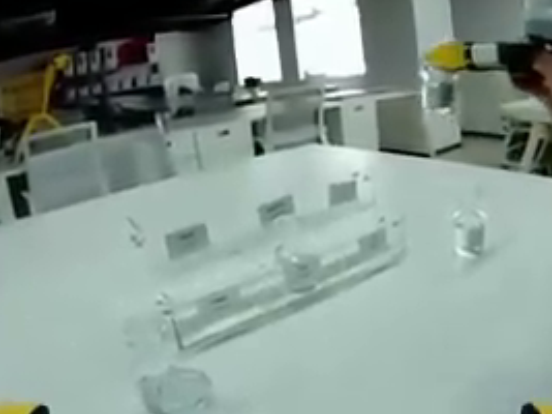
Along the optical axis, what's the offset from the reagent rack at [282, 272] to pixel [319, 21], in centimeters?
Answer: 496.2
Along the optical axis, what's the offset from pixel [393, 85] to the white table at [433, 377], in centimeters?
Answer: -424.8
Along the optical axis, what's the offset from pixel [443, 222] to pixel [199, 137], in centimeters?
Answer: 199.8
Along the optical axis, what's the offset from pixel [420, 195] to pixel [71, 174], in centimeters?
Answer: 32.8
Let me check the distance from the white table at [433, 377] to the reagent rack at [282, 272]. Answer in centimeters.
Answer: 21.6
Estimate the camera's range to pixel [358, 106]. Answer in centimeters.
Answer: 339.4
